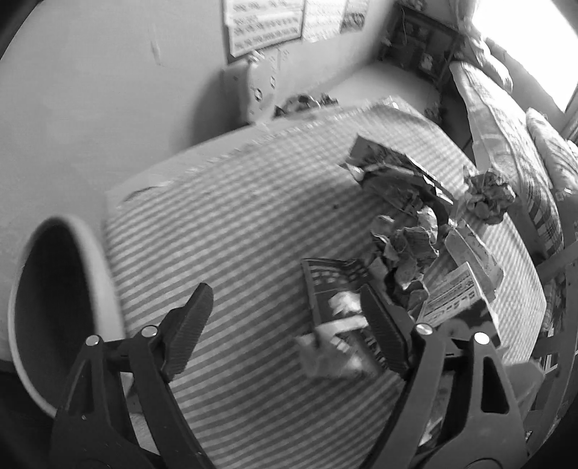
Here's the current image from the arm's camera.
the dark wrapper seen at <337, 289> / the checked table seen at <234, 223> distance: 0.11 m
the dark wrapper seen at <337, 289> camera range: 0.15 m
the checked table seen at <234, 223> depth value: 0.20 m
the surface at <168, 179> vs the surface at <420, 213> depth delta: 0.06 m
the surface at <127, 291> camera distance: 0.16 m
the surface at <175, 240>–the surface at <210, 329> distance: 0.09 m
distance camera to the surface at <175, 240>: 0.19 m
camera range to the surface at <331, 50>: 0.85 m
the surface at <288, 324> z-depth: 0.16 m
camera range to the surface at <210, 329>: 0.16 m
